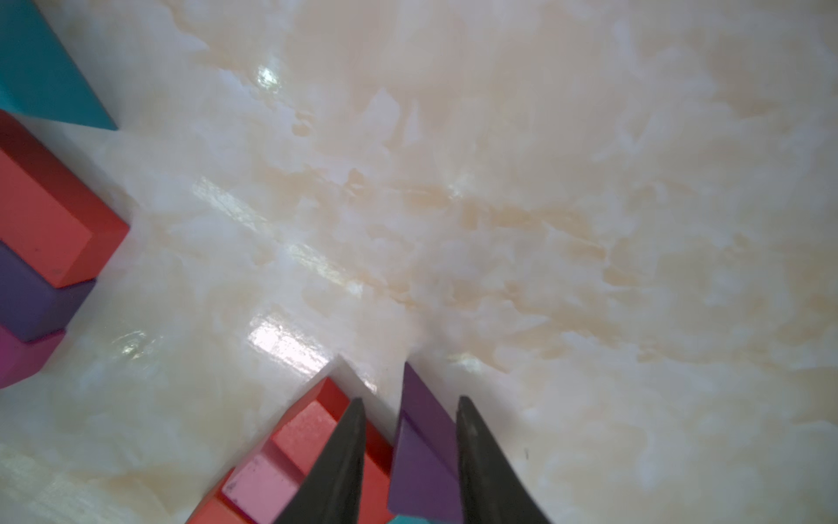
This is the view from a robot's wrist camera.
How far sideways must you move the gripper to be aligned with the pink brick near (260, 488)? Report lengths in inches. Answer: 2.6 inches to the left.
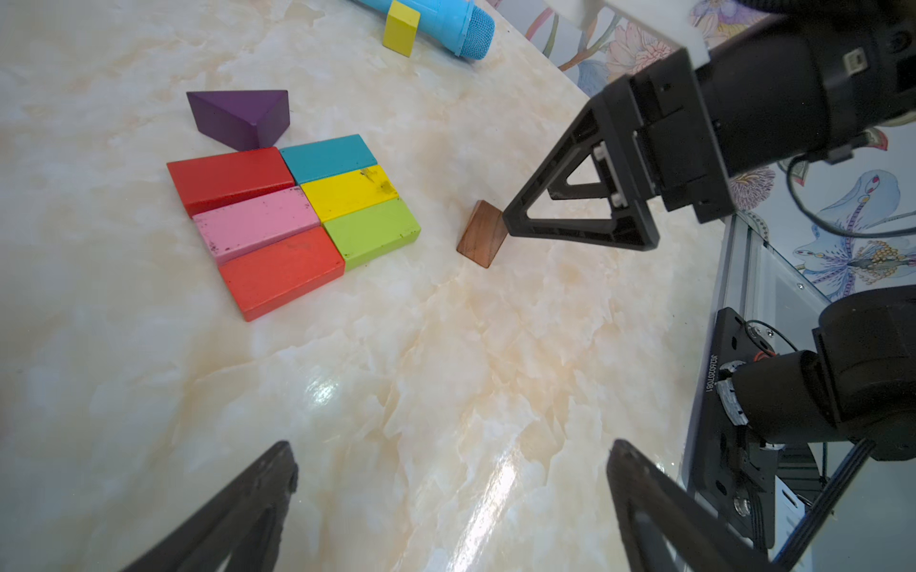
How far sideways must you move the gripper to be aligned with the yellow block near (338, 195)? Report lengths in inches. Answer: 3.0 inches to the left.
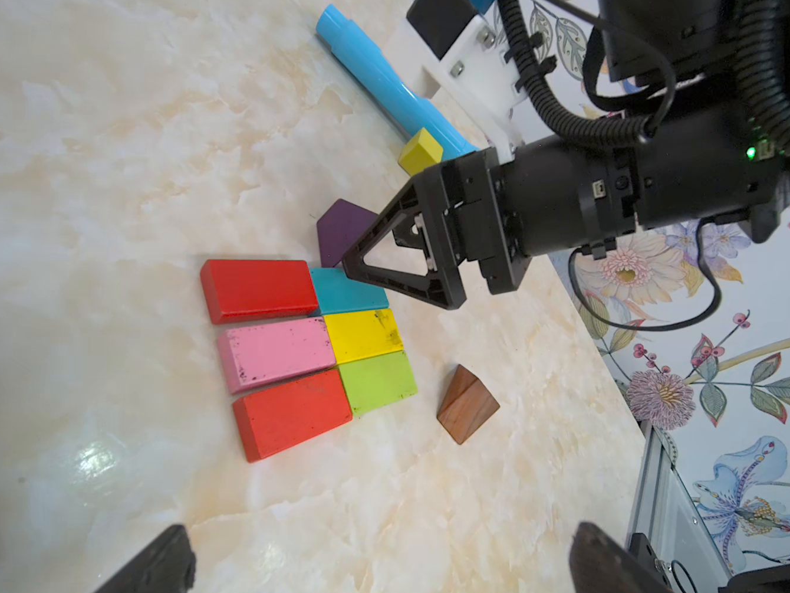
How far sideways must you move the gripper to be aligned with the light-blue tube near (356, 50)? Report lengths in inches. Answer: 1.0 inches to the left.
